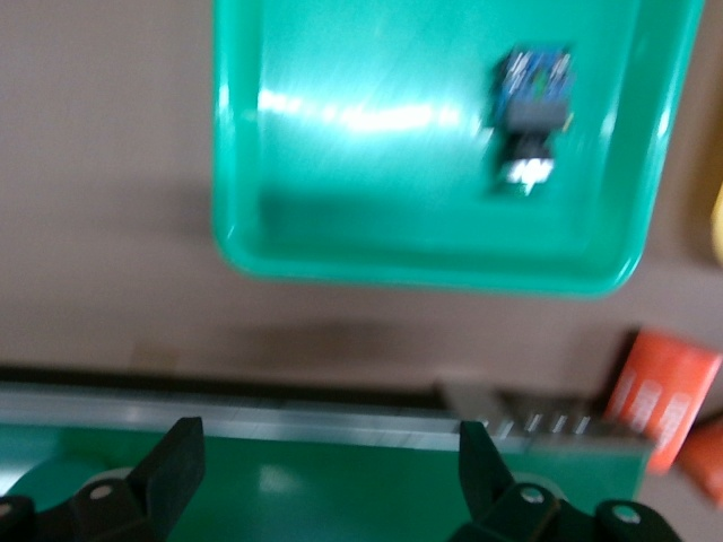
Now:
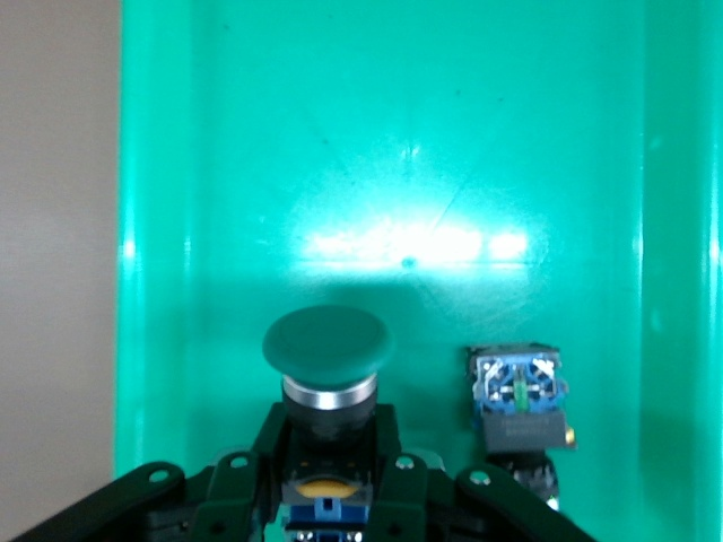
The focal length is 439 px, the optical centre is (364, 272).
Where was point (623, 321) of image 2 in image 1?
[615, 48]
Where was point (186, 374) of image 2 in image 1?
[263, 69]
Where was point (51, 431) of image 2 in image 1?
[141, 117]
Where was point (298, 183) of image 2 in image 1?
out of view
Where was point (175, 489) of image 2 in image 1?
on the gripper
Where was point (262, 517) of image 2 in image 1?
on the gripper
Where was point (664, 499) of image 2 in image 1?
[619, 183]
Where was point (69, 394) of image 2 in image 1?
[156, 83]
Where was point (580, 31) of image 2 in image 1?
out of view
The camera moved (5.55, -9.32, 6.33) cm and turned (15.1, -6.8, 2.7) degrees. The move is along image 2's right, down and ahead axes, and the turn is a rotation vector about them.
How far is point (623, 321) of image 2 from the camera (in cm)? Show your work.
Match in image 1: (615, 48)
Lens distortion: small
Without the rotation = (615, 48) rotated by (-15.1, 6.8, -2.7) degrees = (652, 157)
Disparity in y = 157 - 321 = -164 px
Pixels from centre = 157 - 272 = -115 px
Depth = (focal length * move down - pixels from centre * move ahead) / disparity = (439 * (-9.32) - (-115) * 6.33) / (-164) = (-4091.48 - (-727.95)) / (-164) = -3363.53 / (-164) = 20.5 cm
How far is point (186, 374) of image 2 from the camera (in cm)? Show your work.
Match in image 1: (263, 69)
Lens distortion: small
Without the rotation = (263, 69) rotated by (-15.1, 6.8, -2.7) degrees = (317, 203)
Disparity in y = 203 - 374 = -171 px
Pixels from centre = 203 - 272 = -69 px
Depth = (focal length * move down - pixels from centre * move ahead) / disparity = (439 * (-9.32) - (-69) * 6.33) / (-171) = (-4091.48 - (-436.77)) / (-171) = -3654.71 / (-171) = 21.4 cm
